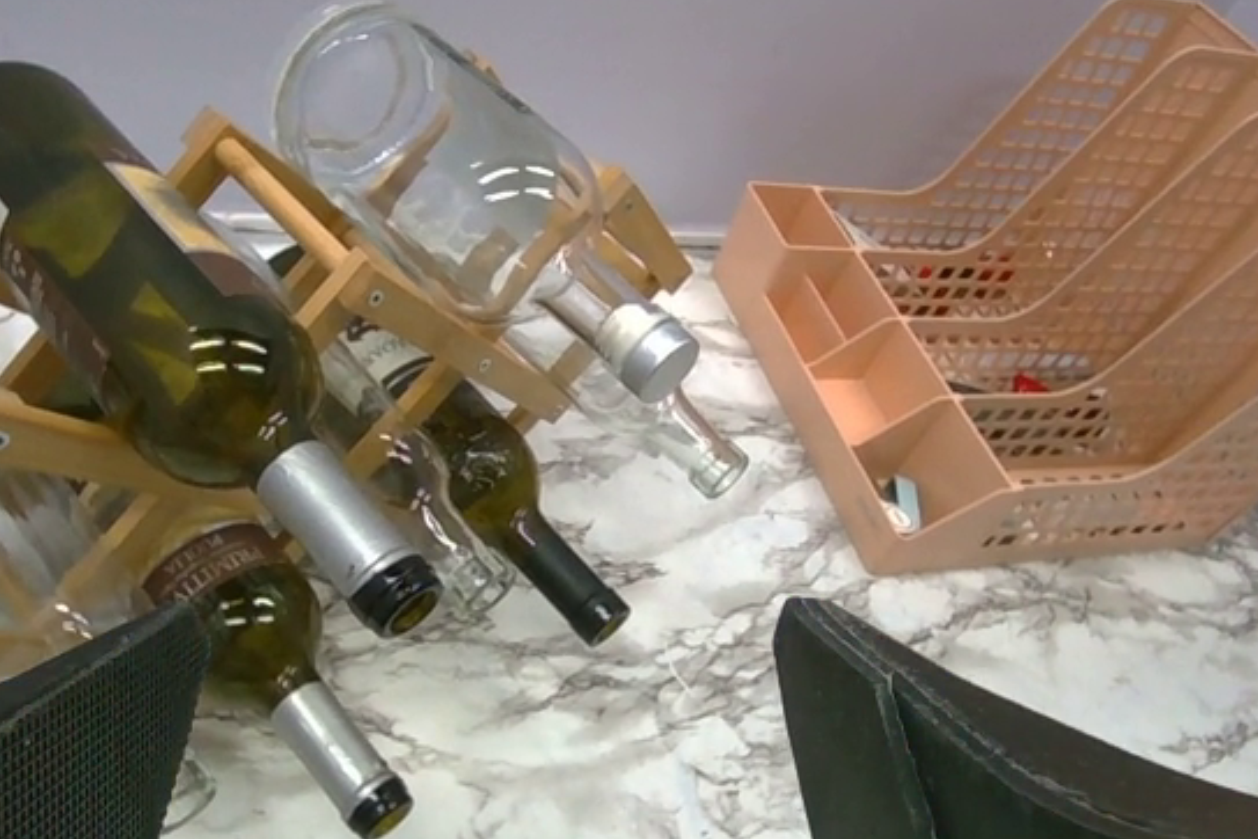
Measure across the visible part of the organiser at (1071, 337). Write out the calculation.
Real size ~ 36.9 cm
Edges: (1024, 90), (1240, 513)
Apparent size = sqrt((1240 - 1024)**2 + (513 - 90)**2) = 475 px
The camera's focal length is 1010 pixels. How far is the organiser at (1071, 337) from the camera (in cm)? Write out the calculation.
Distance = focal length * real size / apparent size = 1010 * 36.9 / 475 = 78.5 cm
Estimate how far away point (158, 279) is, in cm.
34.1
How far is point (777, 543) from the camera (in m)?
0.68
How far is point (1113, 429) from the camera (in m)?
0.77
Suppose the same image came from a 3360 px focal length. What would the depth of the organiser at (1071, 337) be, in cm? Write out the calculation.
Distance = focal length * real size / apparent size = 3360 * 36.9 / 475 = 261.0 cm
